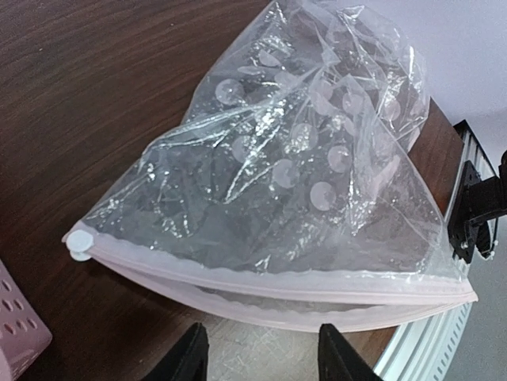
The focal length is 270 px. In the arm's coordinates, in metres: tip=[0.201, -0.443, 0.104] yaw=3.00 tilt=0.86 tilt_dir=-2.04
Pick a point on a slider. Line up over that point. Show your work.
Slider: pixel (78, 241)
Going straight down, the gripper lands at: (215, 317)
Gap right in the image ~ -0.088 m
Gap up in the image ~ 0.036 m
Image right, in the arm's axes = (cos(yaw), sin(yaw)) = (cos(3.00), sin(3.00)) = (-0.990, 0.141)
Image up, in the arm's axes = (-sin(yaw), cos(yaw)) = (-0.141, -0.990)
Move = gap right * image right + gap up * image up = -0.088 * (-0.990, 0.141) + 0.036 * (-0.141, -0.990) = (0.082, -0.048) m
Target = tip + move = (0.201, -0.443) + (0.082, -0.048) = (0.283, -0.491) m
Distance to move = sqrt(0.082**2 + (-0.048)**2) = 0.095 m
Already lined up (within 0.02 m)? 0.095 >= 0.02, so no
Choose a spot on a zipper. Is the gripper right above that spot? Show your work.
Zipper: pixel (277, 287)
Going straight down, the gripper lands at: (215, 317)
Gap right in the image ~ 0.010 m
Gap up in the image ~ 0.020 m
Image right, in the arm's axes = (cos(yaw), sin(yaw)) = (cos(3.00), sin(3.00)) = (-0.990, 0.141)
Image up, in the arm's axes = (-sin(yaw), cos(yaw)) = (-0.141, -0.990)
Move = gap right * image right + gap up * image up = 0.010 * (-0.990, 0.141) + 0.020 * (-0.141, -0.990) = (-0.013, -0.018) m
Target = tip + move = (0.201, -0.443) + (-0.013, -0.018) = (0.188, -0.461) m
Distance to move = sqrt((-0.013)**2 + (-0.018)**2) = 0.022 m
Lined up (within 0.02 m)? 0.022 >= 0.02, so no
